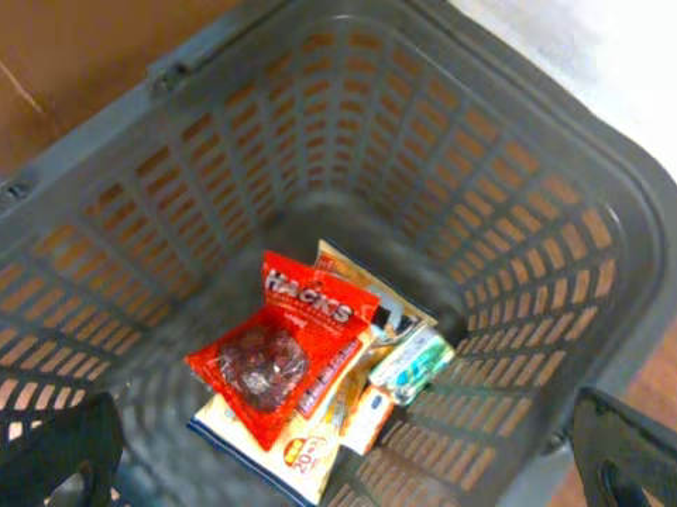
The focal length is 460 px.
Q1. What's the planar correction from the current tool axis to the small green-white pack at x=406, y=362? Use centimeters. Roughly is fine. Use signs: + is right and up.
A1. 5, -20

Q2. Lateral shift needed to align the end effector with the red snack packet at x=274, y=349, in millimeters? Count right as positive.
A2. -67

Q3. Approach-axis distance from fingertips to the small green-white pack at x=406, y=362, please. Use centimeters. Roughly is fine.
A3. 26

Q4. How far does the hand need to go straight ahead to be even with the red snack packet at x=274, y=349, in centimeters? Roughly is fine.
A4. 26

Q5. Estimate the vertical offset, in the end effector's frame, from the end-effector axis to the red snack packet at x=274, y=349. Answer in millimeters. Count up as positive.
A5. -186

